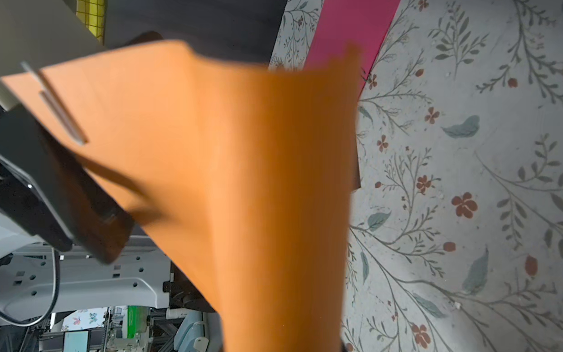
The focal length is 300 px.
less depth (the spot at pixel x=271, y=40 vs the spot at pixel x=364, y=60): the spot at pixel x=364, y=60
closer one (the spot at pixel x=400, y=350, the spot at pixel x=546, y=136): the spot at pixel x=546, y=136
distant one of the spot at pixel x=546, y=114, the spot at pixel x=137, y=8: the spot at pixel x=137, y=8
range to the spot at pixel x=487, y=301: 18.7 cm
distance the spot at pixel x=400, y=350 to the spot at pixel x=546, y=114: 18.5 cm
